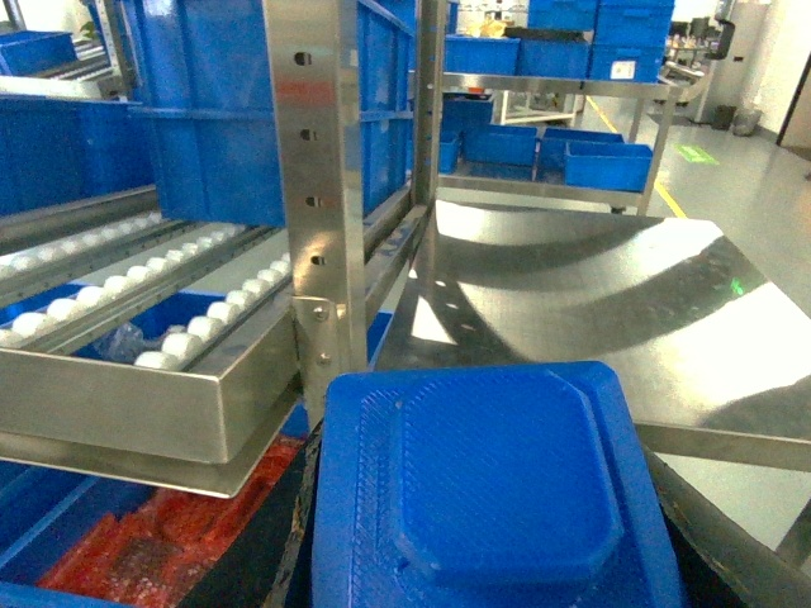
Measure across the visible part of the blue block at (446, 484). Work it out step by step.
True span ≈ 4.4 cm
Edge pixels: (317, 484), (653, 484)
Span in pixels = 653 − 317 = 336 px
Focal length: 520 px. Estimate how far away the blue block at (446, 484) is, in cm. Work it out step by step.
Depth = focal length × true span ÷ span in pixels = 520 × 4.4 ÷ 336 = 6.8 cm
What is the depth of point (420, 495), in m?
0.064
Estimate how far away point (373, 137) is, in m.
0.858
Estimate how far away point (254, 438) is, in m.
0.410
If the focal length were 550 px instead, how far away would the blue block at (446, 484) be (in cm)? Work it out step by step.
Depth = focal length × true span ÷ span in pixels = 550 × 4.4 ÷ 336 = 7.2 cm
